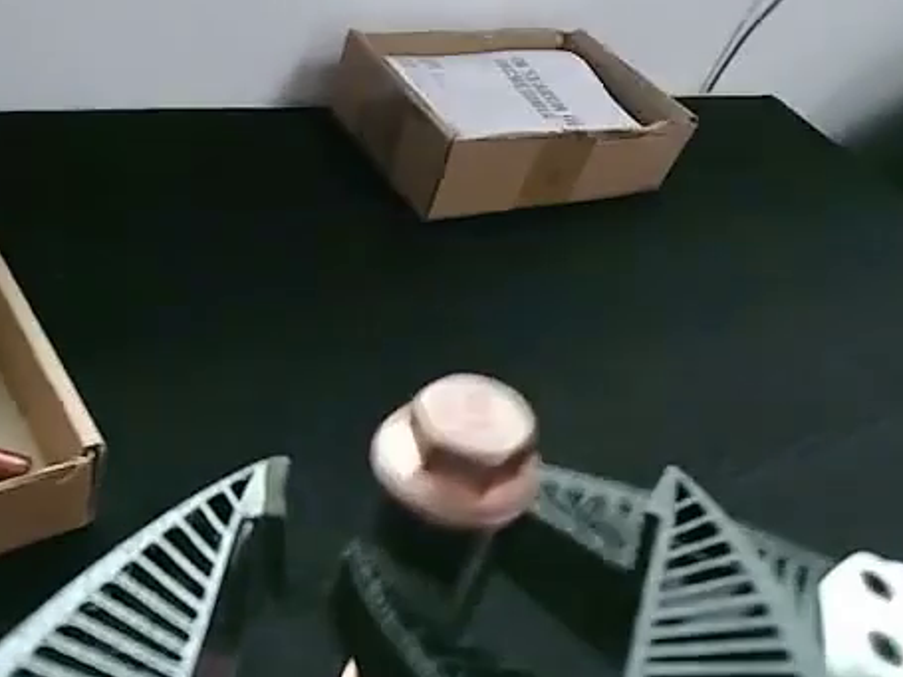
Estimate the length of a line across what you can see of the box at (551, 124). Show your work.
Real size: about 21.4 cm
Endpoints: (342, 124), (695, 124)
Apparent size = 695 - 342 = 353 px
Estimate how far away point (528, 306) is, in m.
0.456
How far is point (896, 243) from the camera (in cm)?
55.4
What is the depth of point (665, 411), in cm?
40.5
